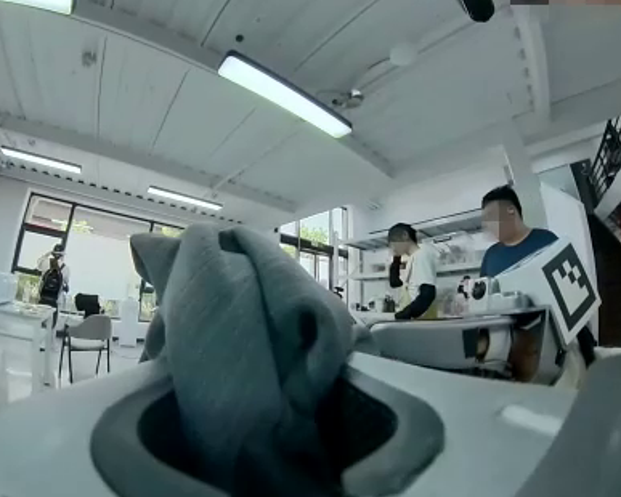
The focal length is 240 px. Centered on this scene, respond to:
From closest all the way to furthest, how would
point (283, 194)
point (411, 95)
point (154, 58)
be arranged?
point (154, 58)
point (411, 95)
point (283, 194)

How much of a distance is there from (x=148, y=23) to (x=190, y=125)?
1.220 m

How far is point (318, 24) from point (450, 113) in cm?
157.2

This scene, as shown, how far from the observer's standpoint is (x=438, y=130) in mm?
2385

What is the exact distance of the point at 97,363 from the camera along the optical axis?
226.1 centimetres

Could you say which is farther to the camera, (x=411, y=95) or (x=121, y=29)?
(x=411, y=95)

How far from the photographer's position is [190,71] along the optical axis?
150.7 cm

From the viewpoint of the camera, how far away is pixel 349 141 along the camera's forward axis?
98.61 inches

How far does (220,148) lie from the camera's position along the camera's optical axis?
2633 mm

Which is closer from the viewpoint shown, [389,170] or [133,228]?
[389,170]

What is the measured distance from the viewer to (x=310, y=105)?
5.279ft

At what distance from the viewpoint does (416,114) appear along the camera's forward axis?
2167 millimetres

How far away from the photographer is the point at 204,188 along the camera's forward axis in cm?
325.5

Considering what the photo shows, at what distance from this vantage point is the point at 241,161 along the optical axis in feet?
9.683

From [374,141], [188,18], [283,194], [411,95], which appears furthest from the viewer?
[283,194]

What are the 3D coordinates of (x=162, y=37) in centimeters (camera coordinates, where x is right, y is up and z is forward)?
(-93.2, 142.8, 106.8)

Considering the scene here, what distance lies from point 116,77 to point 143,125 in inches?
28.09

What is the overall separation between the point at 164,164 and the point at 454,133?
11.974 ft

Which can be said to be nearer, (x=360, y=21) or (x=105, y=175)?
(x=360, y=21)

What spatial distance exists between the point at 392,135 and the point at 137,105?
8.956 feet

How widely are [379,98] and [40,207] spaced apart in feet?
18.647

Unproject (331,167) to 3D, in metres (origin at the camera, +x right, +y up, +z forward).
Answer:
(0.302, 1.084, 3.169)

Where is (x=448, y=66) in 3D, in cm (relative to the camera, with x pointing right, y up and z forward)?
(118.6, 141.5, 157.1)
